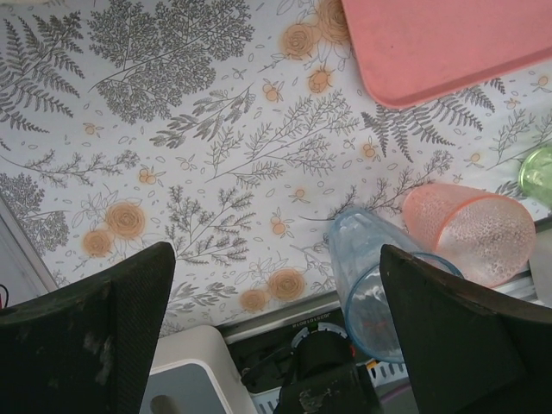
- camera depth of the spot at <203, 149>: 0.326 metres
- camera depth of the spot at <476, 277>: 0.273 metres
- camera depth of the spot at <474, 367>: 0.077 metres
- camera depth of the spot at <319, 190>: 0.339 metres
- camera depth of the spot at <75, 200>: 0.337 metres
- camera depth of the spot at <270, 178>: 0.335 metres
